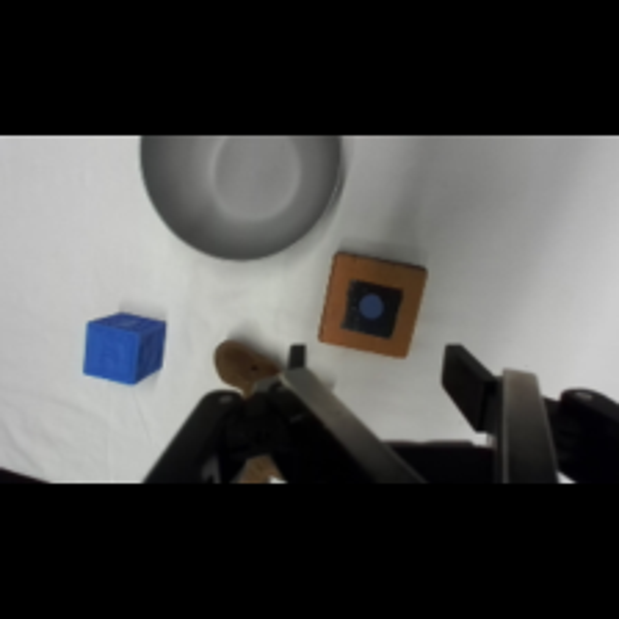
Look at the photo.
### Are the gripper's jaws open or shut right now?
The gripper is open, with a gap between its fingers.

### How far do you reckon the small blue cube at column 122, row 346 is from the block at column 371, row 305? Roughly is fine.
251 millimeters.

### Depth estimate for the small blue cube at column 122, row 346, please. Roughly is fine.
337 millimeters.

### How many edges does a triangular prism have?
A triangular prism has nine edges.

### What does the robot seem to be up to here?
Probably picking up objects from a table.

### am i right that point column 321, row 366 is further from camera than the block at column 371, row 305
Yes.

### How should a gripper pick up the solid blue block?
Grip it by two opposite sides.

